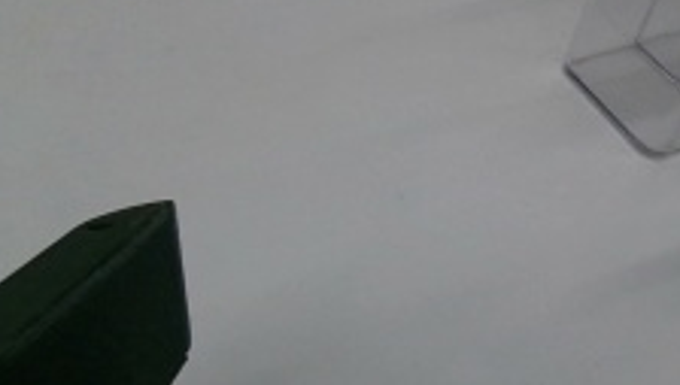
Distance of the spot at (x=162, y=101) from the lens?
0.238 m
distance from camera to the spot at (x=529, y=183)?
0.219 m
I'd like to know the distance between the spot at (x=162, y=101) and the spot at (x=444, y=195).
0.102 m
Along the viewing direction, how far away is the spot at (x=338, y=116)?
0.237 m
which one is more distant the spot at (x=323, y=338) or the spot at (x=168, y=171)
the spot at (x=168, y=171)
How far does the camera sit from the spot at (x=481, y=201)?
0.213 m
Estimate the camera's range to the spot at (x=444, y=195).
0.214 m
